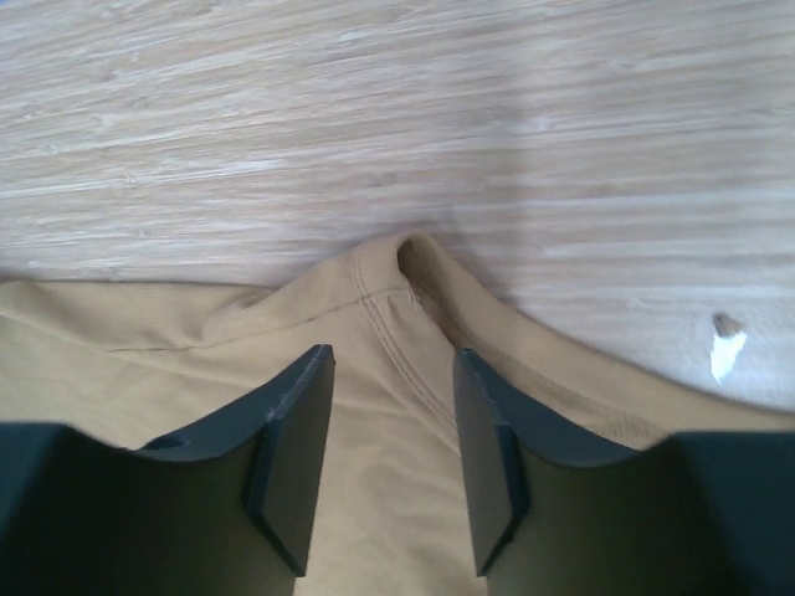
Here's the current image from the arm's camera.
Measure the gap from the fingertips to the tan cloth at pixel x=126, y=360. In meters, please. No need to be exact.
about 0.21 m
